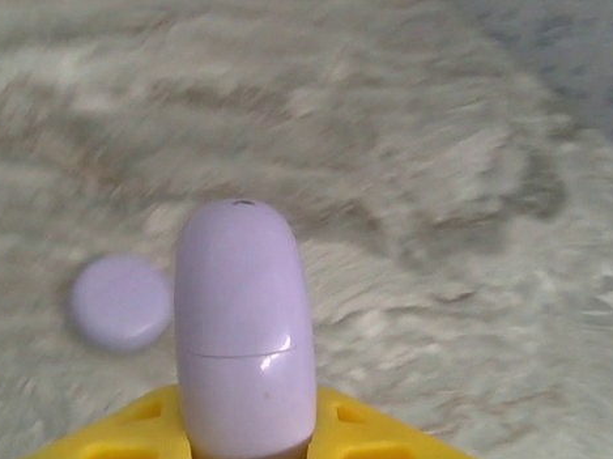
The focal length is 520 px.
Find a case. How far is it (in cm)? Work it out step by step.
Pixel: (245, 335)
Edges: (176, 351), (313, 343)
Size in pixels = √((313 − 176)² + (351 − 343)²) = 137 px
True size ≈ 1.9 cm
Depth = focal length × true size ÷ size in pixels = 520 × 1.9 ÷ 137 = 7.2 cm
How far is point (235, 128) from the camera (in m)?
0.379
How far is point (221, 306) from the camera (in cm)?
6.9
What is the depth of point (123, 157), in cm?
32.7
